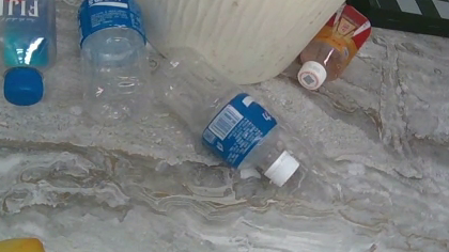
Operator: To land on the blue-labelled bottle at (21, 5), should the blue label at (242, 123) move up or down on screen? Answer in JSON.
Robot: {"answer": "up"}
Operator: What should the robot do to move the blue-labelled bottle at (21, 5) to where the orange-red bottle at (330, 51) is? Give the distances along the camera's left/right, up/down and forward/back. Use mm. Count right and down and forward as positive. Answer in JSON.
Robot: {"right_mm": 301, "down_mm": 27, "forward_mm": 118}
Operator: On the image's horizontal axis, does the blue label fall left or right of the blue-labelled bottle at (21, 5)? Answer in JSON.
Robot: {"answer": "right"}
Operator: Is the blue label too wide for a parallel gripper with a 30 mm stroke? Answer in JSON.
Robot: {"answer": true}
